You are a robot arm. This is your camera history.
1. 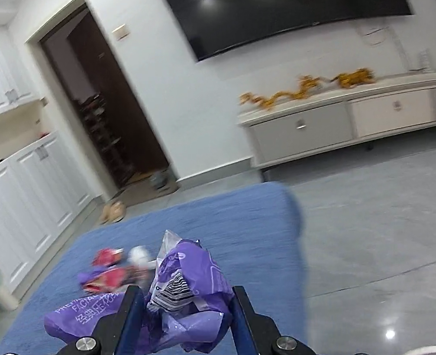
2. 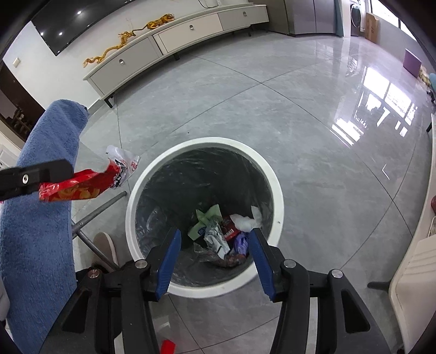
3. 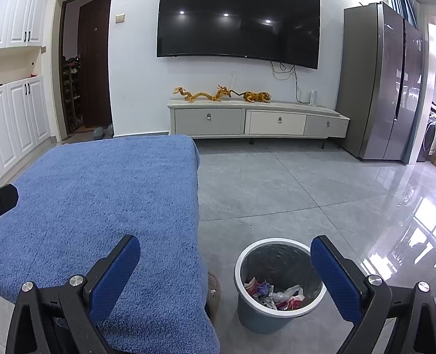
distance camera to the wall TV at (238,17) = 1.37m
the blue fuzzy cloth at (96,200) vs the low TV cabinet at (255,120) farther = the low TV cabinet
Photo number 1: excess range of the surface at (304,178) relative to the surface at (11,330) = 1.10m
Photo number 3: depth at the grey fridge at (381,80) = 1.28m
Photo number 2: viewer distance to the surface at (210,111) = 0.70m
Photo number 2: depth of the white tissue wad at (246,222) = 0.33m
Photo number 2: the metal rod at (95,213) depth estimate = 0.40m
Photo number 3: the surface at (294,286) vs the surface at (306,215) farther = the surface at (306,215)
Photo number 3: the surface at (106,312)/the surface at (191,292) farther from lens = the surface at (191,292)
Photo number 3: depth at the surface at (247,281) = 0.57m
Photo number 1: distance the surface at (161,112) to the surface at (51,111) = 1.31m
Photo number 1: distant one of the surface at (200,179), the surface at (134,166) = the surface at (134,166)
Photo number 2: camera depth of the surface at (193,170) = 0.33m
